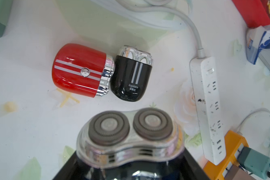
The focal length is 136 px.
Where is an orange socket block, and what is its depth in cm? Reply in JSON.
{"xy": [229, 153], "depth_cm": 30.9}
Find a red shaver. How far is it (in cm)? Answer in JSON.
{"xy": [80, 70], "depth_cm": 15.7}
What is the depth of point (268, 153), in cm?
44.8
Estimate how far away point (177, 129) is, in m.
0.074
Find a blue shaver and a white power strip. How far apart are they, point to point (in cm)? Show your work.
Blue shaver: at (126, 130), depth ≈ 6.9 cm
White power strip: at (208, 109), depth ≈ 26.6 cm
Offset across the image ≈ 15.9 cm
Depth offset = 26.6 - 6.9 = 19.7 cm
Distance = √(offset across the image² + depth offset²) = √(15.9² + 19.7²) = 25.3 cm
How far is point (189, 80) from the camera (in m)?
0.274
